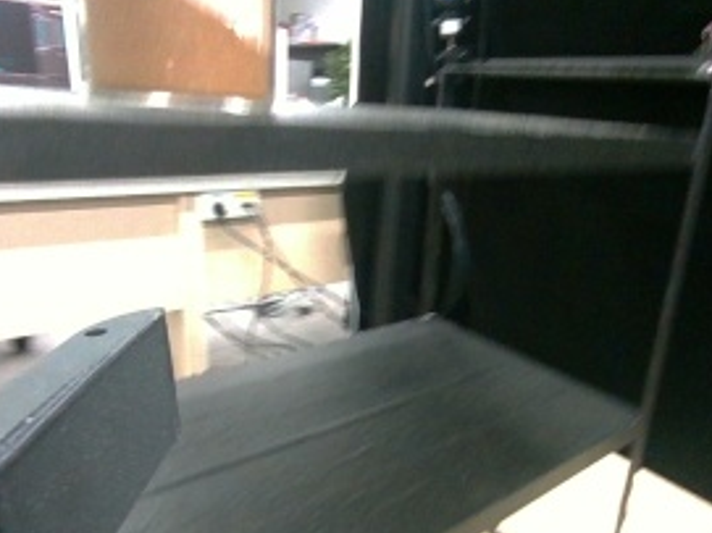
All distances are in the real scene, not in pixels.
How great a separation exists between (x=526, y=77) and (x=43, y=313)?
1.317 m

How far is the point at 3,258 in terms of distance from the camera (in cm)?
141.4

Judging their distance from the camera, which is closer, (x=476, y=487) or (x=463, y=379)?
(x=476, y=487)

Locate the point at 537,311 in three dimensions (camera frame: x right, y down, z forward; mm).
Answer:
(450, 111, 1378)

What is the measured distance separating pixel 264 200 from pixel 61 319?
0.640 m

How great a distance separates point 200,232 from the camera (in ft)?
5.482

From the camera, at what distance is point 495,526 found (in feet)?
0.864

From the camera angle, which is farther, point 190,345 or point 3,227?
point 190,345

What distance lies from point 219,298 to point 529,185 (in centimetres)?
96.2

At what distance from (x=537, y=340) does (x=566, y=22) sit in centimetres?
73.6

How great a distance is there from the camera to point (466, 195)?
60.34 inches

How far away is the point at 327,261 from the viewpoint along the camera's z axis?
1.958m

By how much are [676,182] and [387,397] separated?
0.976 metres

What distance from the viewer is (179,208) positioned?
1638 mm

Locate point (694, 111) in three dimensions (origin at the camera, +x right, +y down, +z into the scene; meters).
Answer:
(0.640, -0.293, 1.029)

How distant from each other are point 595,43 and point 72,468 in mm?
1323

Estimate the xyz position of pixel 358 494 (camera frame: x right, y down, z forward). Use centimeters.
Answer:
(0.2, 10.7, 26.3)

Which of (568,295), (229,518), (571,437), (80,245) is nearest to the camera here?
(229,518)

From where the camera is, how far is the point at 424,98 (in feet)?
4.765

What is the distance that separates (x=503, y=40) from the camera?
1351 millimetres

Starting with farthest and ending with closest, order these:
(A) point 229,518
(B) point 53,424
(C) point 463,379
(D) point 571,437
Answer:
(C) point 463,379 → (D) point 571,437 → (A) point 229,518 → (B) point 53,424

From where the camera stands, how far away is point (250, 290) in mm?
1806

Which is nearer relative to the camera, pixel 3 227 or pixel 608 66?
pixel 608 66
